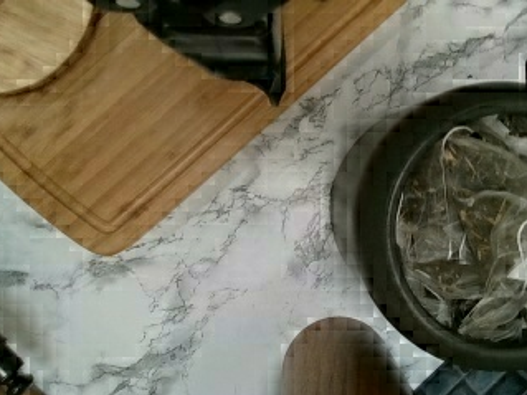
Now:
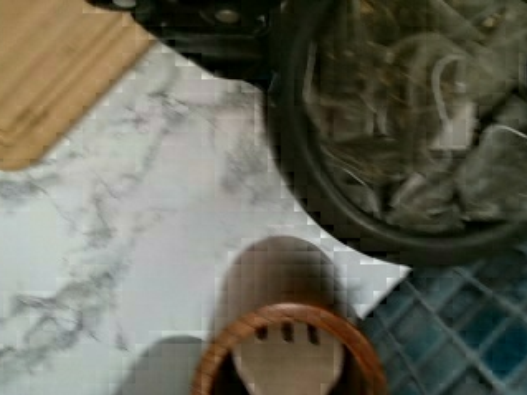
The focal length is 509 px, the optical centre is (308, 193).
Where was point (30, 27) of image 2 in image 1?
[135, 131]
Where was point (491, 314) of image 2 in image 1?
out of view
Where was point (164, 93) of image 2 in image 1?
[245, 189]
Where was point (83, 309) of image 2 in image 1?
[157, 379]
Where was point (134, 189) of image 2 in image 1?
[211, 270]
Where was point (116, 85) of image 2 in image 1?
[206, 180]
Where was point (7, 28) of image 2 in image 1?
[115, 132]
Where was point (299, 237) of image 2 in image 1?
[353, 317]
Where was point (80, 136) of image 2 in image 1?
[168, 224]
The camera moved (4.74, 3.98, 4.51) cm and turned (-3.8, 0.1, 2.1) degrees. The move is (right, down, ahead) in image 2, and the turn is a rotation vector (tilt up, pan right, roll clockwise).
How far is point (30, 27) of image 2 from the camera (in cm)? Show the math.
In image 1: (135, 131)
Lens distortion: small
With the camera's turn undone = (135, 131) rotated by (3.8, -0.1, -2.1) degrees = (129, 103)
Disparity in x = 129 - 30 = 99 px
Pixels from centre = 129 - 308 = -179 px
Depth = (focal length * move right - pixels from centre * move ahead) / disparity = (509 * 4.74 - (-179) * 4.51) / 99 = (2412.66 - (-807.29)) / 99 = 3219.95 / 99 = 32.5 cm
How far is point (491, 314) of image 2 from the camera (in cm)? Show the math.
In image 1: out of view, so can't triangulate
Depth by eye ~ 28.7 cm
